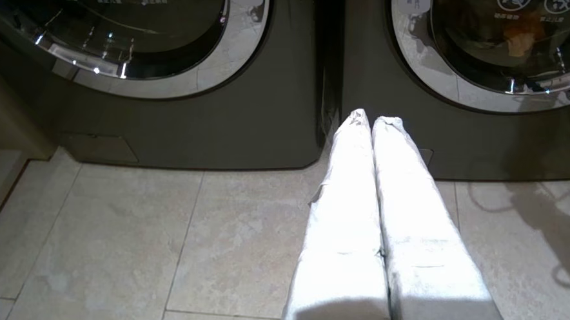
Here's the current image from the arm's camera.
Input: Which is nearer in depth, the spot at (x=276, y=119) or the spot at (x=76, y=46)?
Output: spot at (x=76, y=46)
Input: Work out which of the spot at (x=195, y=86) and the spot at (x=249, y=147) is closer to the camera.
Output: spot at (x=195, y=86)
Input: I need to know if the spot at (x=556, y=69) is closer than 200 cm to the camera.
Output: Yes
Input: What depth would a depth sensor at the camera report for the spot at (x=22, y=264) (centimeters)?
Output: 104.2
